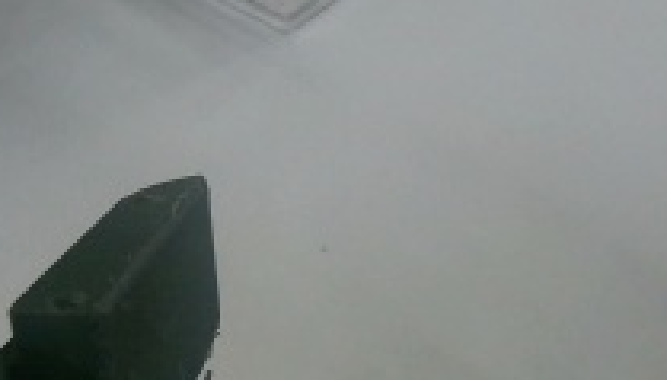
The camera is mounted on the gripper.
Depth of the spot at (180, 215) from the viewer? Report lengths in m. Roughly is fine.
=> around 0.09 meters
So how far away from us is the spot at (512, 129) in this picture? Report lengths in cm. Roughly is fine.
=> around 22 centimeters
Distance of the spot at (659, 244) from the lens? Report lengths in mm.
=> around 188 millimeters
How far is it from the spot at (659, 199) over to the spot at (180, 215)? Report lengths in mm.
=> around 160 millimeters
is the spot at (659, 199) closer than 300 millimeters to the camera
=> yes
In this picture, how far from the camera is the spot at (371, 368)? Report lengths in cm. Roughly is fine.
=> around 17 centimeters
